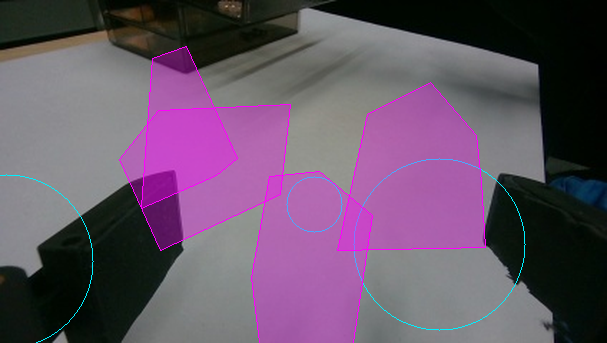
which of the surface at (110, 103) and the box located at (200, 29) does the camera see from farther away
the box located at (200, 29)
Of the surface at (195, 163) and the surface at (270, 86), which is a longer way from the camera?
the surface at (270, 86)
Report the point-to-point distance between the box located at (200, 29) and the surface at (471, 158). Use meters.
~0.298 m
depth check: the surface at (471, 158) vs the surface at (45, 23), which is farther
the surface at (45, 23)
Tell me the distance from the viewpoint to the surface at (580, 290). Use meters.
~0.064 m
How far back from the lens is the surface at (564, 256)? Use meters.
~0.067 m
